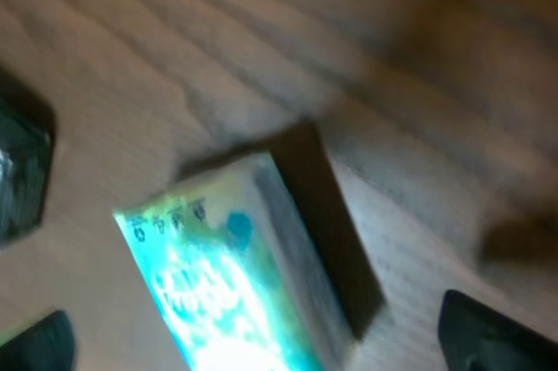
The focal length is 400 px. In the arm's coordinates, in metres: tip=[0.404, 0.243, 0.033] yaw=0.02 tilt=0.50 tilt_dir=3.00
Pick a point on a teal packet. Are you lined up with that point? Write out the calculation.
Teal packet: pixel (217, 238)
Going straight down, the gripper lands at: (271, 302)
Offset right in the image ≈ -0.016 m
Offset up in the image ≈ 0.017 m
Image right, in the arm's axes = (cos(yaw), sin(yaw)) = (cos(0.02), sin(0.02)) = (1.000, 0.020)
Image up, in the arm's axes = (-sin(yaw), cos(yaw)) = (-0.020, 1.000)
Move = offset right × image right + offset up × image up = -0.016 × (1.000, 0.020) + 0.017 × (-0.020, 1.000) = (-0.016, 0.017) m
Target = tip + move = (0.404, 0.243) + (-0.016, 0.017) = (0.388, 0.260) m
Distance to move = √((-0.016)² + 0.017²) = 0.023 m
Lined up (within 0.02 m)? 0.023 ≥ 0.02, so no
